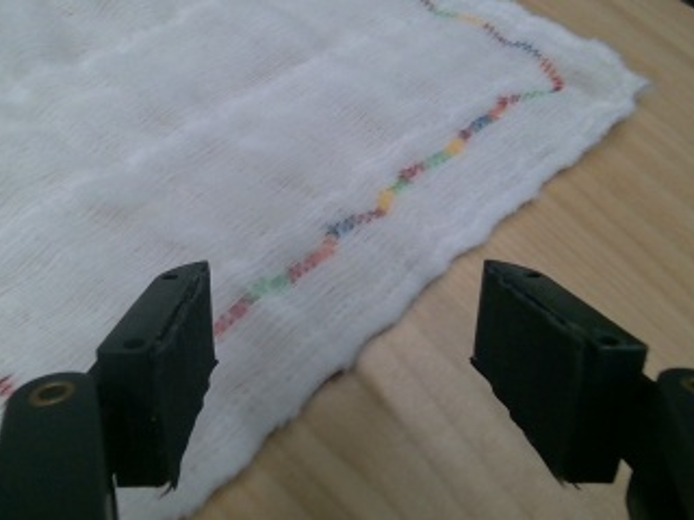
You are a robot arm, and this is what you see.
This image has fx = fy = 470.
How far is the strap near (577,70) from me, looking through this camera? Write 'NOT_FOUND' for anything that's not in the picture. NOT_FOUND
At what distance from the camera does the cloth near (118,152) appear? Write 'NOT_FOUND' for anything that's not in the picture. about 14.2 centimetres
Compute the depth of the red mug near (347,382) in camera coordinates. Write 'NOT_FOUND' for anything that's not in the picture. NOT_FOUND
